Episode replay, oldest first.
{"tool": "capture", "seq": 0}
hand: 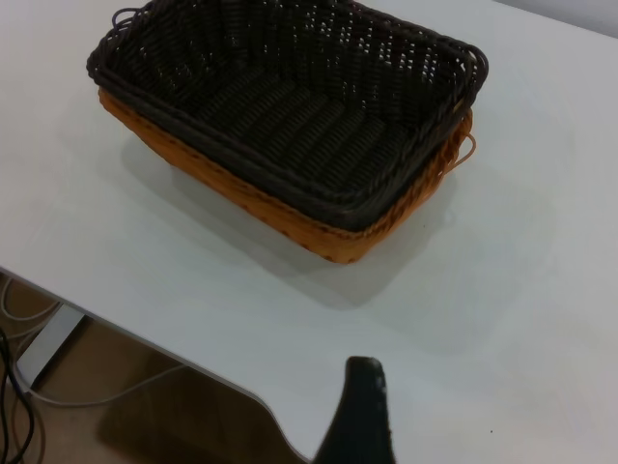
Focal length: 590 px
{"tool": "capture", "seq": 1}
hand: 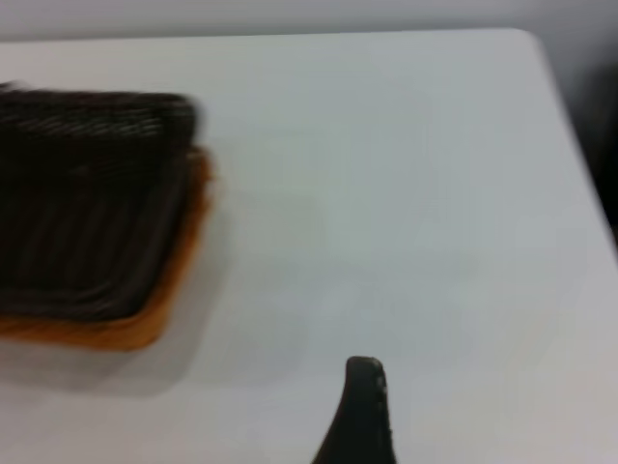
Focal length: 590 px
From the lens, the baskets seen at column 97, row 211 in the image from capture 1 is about 54.9 cm away.
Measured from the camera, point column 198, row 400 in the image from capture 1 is 47.4 cm away.
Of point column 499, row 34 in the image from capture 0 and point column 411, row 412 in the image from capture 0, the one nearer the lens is point column 411, row 412 in the image from capture 0.
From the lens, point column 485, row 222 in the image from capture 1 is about 55.6 cm away.
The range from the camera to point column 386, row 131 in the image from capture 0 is 57.3 cm.
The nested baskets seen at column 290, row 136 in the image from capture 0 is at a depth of 57.5 cm.
